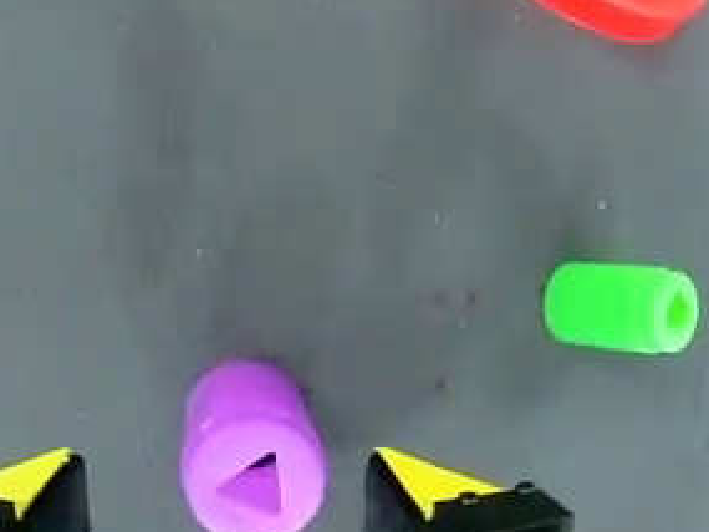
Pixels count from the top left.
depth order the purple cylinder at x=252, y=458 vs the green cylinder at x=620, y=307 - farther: the green cylinder
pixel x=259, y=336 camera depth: 6.1 inches
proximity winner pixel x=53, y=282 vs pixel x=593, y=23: pixel x=53, y=282
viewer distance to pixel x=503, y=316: 6.9 inches
